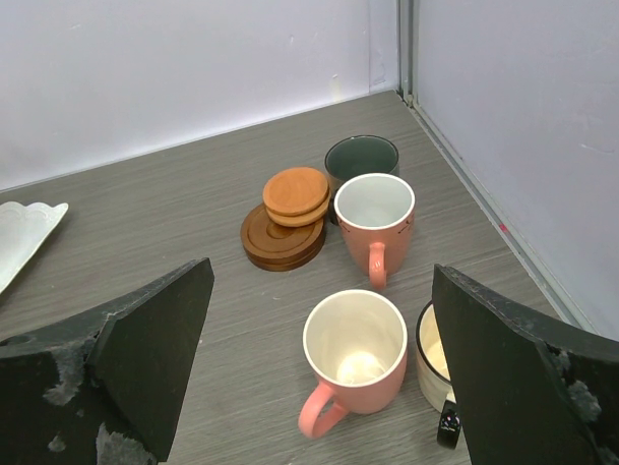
> How much farther forward along the approach axis is the pink mug at (356, 330) than the fingertips?
Around 7.7 cm
> Which direction, left or right, aligns the end effector with the dark green mug at (358, 155)?
Right
> With respect to the gripper, is the pink mug at (356, 330) located on the left or on the right?
Right
> From this vantage point, how far off is the dark green mug at (358, 155)?
Around 51.1 cm
